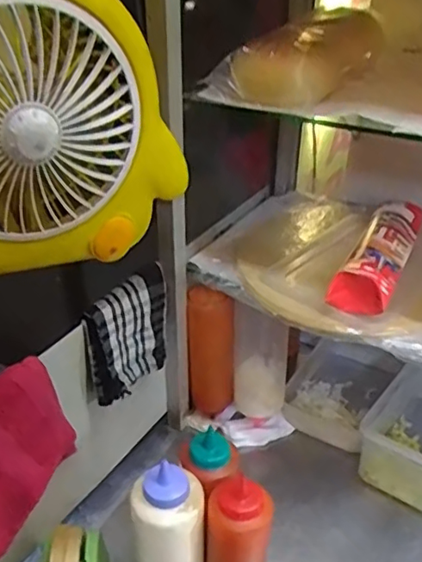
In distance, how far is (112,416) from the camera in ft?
2.17

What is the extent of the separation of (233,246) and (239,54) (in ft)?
0.78

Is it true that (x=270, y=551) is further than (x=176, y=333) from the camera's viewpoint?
No

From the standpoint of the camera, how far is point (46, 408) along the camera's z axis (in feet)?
1.82

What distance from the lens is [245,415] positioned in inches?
31.79

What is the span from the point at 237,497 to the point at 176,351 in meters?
0.26

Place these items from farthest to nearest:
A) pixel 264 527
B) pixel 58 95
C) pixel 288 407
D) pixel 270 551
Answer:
pixel 288 407, pixel 270 551, pixel 264 527, pixel 58 95

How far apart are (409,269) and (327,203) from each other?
0.19m

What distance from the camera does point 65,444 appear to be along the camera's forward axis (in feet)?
1.93

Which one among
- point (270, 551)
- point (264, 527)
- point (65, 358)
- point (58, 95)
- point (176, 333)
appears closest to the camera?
point (58, 95)

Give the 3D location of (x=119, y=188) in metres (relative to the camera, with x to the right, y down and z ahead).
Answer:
(-0.080, -0.078, 0.515)

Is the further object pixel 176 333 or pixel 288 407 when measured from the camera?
pixel 288 407

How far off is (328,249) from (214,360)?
0.656 feet

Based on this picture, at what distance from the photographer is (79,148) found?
482mm

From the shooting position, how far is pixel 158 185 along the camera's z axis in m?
0.54

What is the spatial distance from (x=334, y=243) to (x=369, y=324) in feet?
0.55

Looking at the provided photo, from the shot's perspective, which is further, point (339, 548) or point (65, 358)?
point (339, 548)

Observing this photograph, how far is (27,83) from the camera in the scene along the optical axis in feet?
1.43

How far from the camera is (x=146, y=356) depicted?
26.20 inches

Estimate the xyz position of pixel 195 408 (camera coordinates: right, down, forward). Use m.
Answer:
(-0.022, 0.177, 0.806)

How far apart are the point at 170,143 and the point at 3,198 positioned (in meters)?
0.15

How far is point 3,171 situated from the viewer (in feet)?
1.50

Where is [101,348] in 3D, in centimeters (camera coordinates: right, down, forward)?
(-11.4, 7.0, 60.2)
